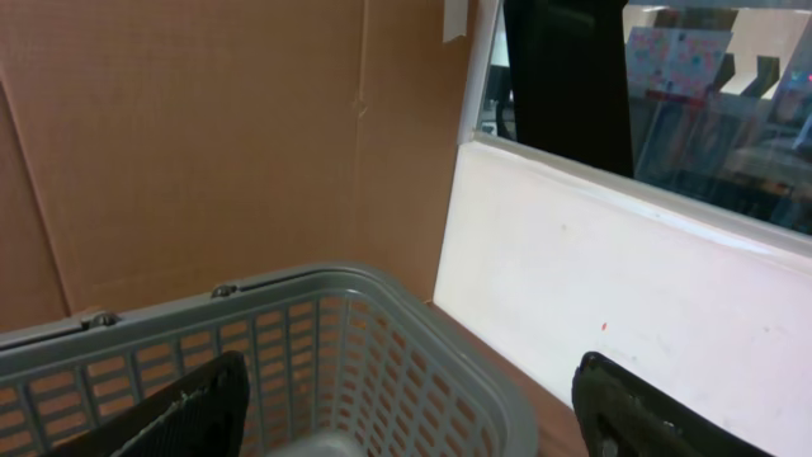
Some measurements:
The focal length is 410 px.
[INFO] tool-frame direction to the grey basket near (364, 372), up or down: down
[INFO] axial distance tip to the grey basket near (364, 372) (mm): 293
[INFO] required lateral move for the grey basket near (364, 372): left
